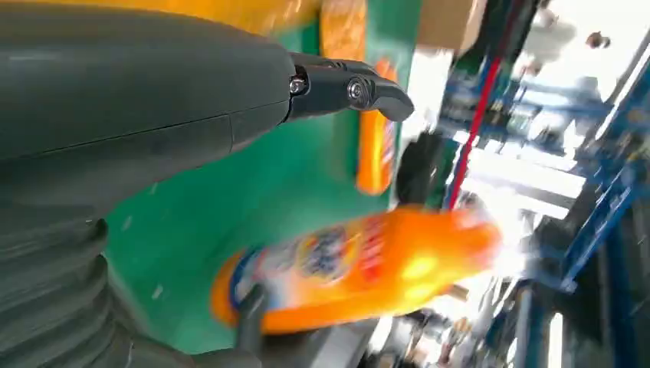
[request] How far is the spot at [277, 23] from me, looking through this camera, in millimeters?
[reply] 398
